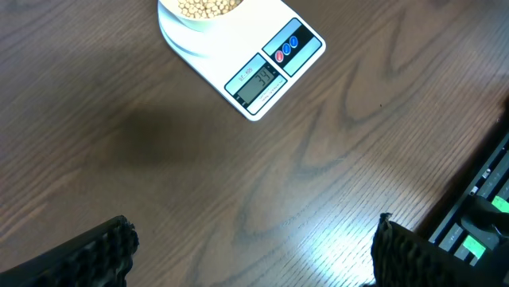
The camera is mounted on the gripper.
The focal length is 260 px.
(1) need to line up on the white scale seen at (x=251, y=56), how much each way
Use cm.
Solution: Just 0.7 centimeters to the left and 2.5 centimeters up.
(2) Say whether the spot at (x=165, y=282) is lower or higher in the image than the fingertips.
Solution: The spot at (x=165, y=282) is lower in the image.
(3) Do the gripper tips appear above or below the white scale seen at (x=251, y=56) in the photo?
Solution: The gripper tips appear below the white scale seen at (x=251, y=56) in the photo.
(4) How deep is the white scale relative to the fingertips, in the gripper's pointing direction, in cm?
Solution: 28.8 centimeters forward.
